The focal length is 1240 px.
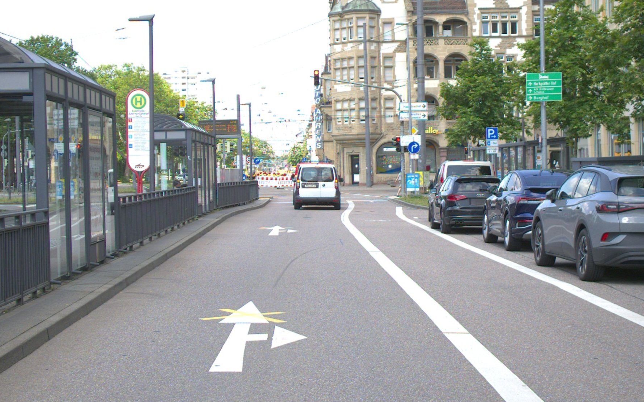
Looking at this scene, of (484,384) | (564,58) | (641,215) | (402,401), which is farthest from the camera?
(564,58)

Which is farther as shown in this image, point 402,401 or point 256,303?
point 256,303

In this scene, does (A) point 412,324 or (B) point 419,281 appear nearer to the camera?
(A) point 412,324

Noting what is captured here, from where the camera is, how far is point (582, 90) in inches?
1545

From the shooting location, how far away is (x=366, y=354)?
10.3 metres

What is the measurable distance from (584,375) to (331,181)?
38.8 m

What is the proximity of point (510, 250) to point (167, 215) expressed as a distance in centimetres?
687

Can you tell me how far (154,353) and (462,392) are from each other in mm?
2936

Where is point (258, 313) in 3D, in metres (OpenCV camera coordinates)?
(-0.68, 1.18, 13.13)

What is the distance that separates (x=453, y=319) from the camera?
41.8 feet

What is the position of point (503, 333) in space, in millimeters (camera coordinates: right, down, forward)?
(1705, 1238, 11643)

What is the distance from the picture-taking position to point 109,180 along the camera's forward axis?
58.6 ft

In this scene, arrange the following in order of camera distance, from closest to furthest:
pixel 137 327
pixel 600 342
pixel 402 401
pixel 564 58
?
pixel 402 401 → pixel 600 342 → pixel 137 327 → pixel 564 58

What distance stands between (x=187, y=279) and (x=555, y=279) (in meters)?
5.14

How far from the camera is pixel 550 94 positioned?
3524 centimetres

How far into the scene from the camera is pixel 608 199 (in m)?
16.6

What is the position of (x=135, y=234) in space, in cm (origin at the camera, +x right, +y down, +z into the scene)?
(-305, 54, 2016)

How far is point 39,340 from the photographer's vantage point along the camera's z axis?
33.7 ft

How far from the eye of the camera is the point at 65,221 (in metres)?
14.8

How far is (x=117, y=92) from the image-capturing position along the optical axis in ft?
60.7

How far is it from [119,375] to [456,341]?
321cm

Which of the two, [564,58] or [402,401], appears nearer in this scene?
[402,401]

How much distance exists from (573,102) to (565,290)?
24.0 meters
